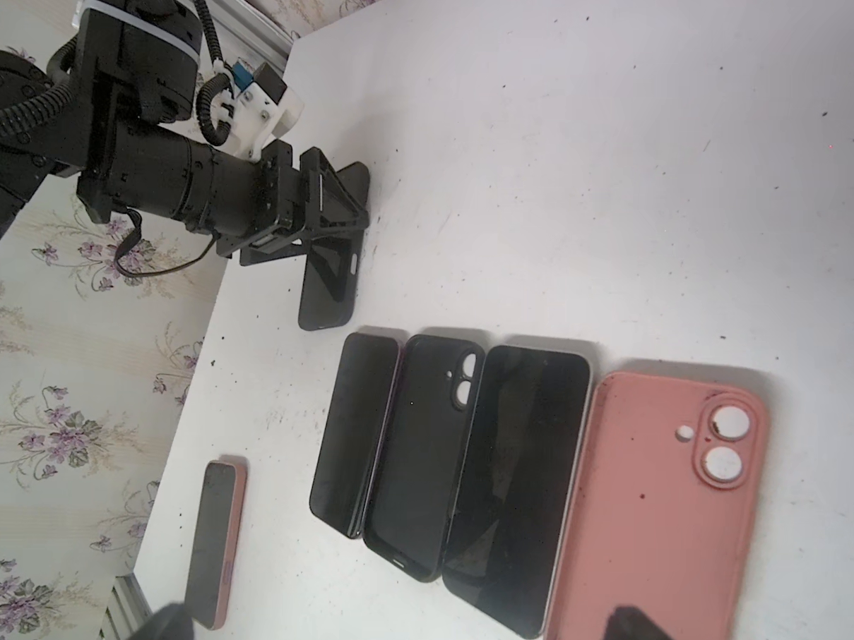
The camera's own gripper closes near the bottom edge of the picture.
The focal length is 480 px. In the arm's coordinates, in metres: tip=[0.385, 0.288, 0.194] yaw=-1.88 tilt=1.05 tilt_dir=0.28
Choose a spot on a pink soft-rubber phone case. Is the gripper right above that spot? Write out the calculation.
Pink soft-rubber phone case: pixel (660, 523)
Spot straight below the gripper: (665, 574)
Error right in the image ≈ 0.002 m
Error up in the image ≈ 0.021 m
Image right, in the arm's axes = (cos(yaw), sin(yaw)) = (cos(-1.88), sin(-1.88)) = (-0.304, -0.953)
Image up, in the arm's axes = (-sin(yaw), cos(yaw)) = (0.953, -0.304)
Move = error right × image right + error up × image up = 0.002 × (-0.304, -0.953) + 0.021 × (0.953, -0.304) = (0.019, -0.008) m
Goal = tip + move = (0.385, 0.288) + (0.019, -0.008) = (0.404, 0.280) m
Length of the move = √(0.019² + (-0.008)²) = 0.021 m
Lined up (within 0.02 m)? 0.021 ≥ 0.02, so no
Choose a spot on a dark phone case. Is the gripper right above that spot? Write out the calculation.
Dark phone case: pixel (429, 423)
Spot straight below the gripper: (665, 574)
Error right in the image ≈ -0.133 m
Error up in the image ≈ 0.088 m
Image right, in the arm's axes = (cos(yaw), sin(yaw)) = (cos(-1.88), sin(-1.88)) = (-0.304, -0.953)
Image up, in the arm's axes = (-sin(yaw), cos(yaw)) = (0.953, -0.304)
Move = error right × image right + error up × image up = -0.133 × (-0.304, -0.953) + 0.088 × (0.953, -0.304) = (0.124, 0.100) m
Goal = tip + move = (0.385, 0.288) + (0.124, 0.100) = (0.509, 0.388) m
Length of the move = √(0.124² + 0.100²) = 0.159 m
Lined up (within 0.02 m)? 0.159 ≥ 0.02, so no
